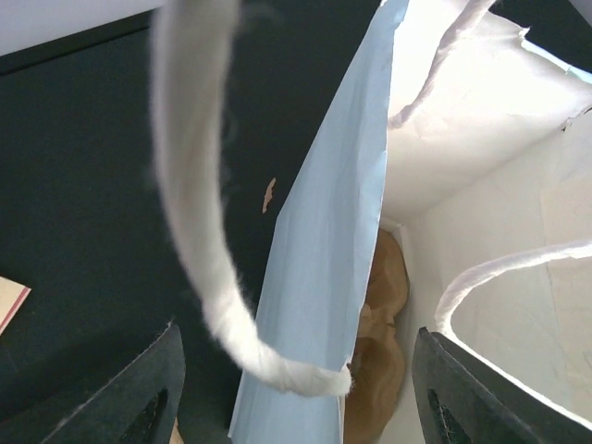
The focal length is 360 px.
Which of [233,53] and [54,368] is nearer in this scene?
[54,368]

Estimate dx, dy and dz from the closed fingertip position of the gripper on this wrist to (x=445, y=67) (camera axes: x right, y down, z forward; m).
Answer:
(0.063, -0.101, 0.060)

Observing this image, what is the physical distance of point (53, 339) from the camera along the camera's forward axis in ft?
1.013

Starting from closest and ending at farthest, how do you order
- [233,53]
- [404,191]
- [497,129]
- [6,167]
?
[497,129] < [404,191] < [6,167] < [233,53]

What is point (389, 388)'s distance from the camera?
0.281m

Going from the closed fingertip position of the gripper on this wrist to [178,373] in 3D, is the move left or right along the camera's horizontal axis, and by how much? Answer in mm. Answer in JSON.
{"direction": "left", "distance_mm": 31}

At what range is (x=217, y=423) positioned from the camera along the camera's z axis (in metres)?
0.314

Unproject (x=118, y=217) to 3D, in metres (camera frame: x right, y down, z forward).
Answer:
(-0.171, -0.006, 0.346)

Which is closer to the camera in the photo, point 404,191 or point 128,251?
point 404,191

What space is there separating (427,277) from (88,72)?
0.396 meters

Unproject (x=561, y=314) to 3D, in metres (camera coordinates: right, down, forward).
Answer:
(0.121, 0.042, 0.164)

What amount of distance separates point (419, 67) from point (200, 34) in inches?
13.56

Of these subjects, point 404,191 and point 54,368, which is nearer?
point 404,191

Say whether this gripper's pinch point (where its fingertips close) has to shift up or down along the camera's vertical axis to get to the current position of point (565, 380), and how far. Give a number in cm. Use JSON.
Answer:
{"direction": "down", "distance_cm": 3.6}

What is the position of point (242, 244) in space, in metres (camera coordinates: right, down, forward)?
(-0.054, 0.020, 0.360)

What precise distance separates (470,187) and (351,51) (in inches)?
11.40

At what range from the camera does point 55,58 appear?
382 millimetres

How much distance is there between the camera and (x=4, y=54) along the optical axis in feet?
1.256

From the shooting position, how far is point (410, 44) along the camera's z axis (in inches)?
5.83

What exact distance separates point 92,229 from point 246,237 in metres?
0.144

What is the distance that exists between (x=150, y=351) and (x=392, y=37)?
0.396 feet

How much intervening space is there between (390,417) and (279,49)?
0.402 metres

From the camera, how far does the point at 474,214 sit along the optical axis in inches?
9.26

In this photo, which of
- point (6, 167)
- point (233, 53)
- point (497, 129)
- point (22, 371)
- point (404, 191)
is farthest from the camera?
point (233, 53)

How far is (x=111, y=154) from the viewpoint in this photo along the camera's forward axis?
0.362 m

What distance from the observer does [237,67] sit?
41.5cm

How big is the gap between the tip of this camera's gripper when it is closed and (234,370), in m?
0.259
